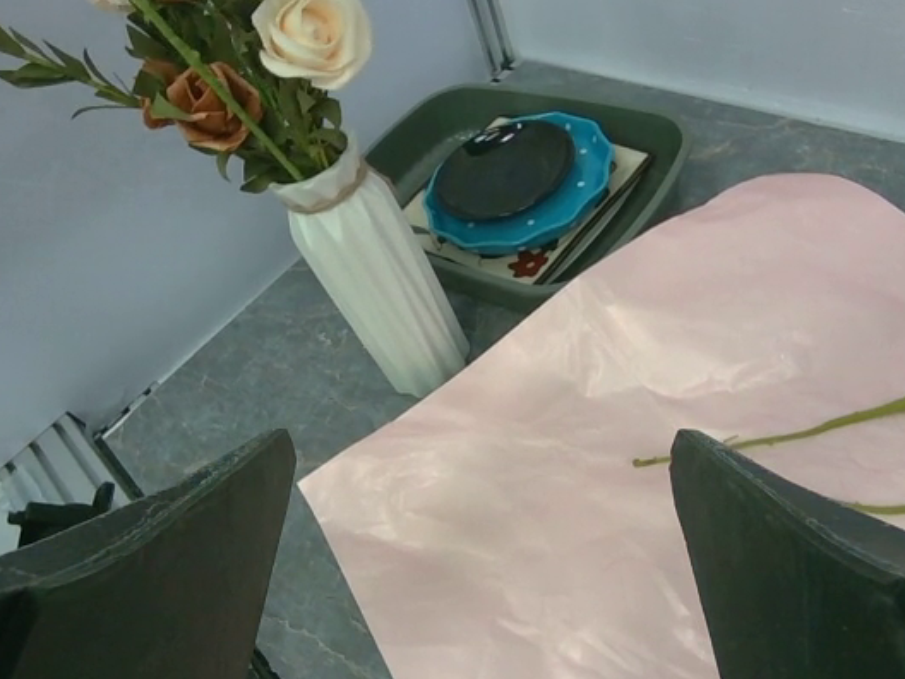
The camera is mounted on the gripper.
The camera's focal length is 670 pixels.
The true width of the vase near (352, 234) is seventy-nine millimetres.
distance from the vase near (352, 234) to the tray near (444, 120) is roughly three hundred ninety-seven millimetres
